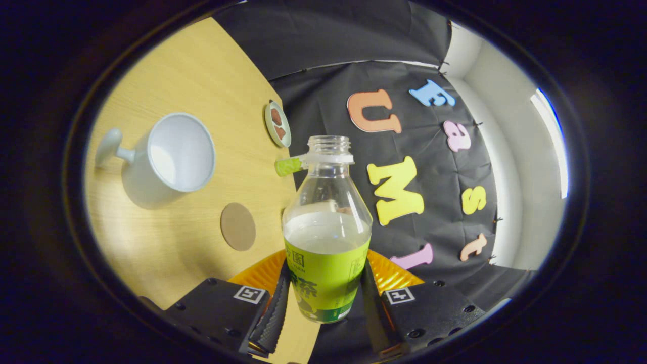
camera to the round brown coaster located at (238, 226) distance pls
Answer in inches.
11.5 inches

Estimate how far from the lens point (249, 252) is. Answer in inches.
11.7 inches

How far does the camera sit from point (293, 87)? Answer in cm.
79.9 centimetres

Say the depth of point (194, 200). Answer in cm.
19.2 centimetres

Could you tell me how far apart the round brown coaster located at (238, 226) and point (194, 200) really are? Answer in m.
0.124 metres

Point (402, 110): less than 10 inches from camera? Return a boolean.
false

